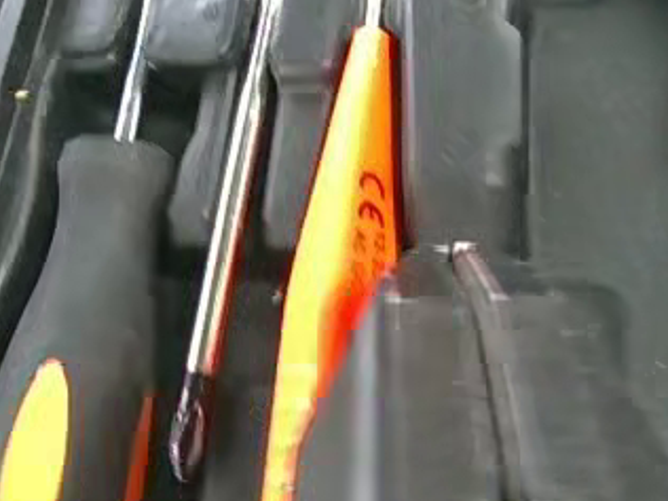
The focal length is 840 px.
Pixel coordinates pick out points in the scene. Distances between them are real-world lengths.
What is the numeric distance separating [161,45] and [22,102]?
0.083 ft

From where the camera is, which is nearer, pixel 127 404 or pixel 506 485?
pixel 506 485

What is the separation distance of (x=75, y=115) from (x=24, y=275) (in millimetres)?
30

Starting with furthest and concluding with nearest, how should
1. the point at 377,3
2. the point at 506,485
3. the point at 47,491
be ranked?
1. the point at 377,3
2. the point at 47,491
3. the point at 506,485

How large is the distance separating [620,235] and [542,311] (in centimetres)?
7.0

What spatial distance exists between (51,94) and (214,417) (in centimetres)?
6.2

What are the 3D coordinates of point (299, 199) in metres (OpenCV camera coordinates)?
(-0.005, -0.008, 0.132)

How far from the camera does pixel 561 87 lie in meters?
0.145

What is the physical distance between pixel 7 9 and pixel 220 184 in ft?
0.162

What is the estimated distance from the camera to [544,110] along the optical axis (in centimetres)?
14.4

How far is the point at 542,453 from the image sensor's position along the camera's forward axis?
2.28 inches

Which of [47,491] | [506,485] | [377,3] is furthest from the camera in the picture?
[377,3]

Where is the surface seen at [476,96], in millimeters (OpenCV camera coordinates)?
(22, -24, 128)

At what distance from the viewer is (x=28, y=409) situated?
12.0 centimetres

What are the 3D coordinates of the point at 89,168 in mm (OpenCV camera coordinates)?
(-39, -13, 135)

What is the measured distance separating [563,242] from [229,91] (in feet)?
0.200

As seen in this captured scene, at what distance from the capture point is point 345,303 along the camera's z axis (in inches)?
4.13

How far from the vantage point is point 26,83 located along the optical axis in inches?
5.66

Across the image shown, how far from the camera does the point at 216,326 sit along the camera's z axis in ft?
0.417

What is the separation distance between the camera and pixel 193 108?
14.4cm

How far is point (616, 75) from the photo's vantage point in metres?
0.144

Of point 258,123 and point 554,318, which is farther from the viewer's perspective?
point 258,123

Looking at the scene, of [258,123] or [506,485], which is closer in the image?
[506,485]
